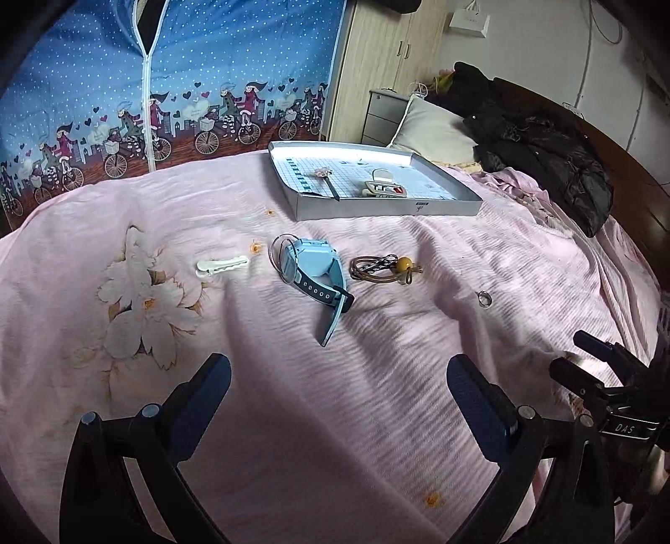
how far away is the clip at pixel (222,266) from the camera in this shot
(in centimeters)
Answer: 23.2
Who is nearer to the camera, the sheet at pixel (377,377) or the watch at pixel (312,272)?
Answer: sheet
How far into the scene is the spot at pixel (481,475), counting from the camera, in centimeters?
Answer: 11.0
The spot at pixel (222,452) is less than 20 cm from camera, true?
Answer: Yes
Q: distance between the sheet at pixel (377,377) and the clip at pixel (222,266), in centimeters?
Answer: 17.2
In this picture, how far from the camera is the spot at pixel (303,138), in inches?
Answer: 41.6
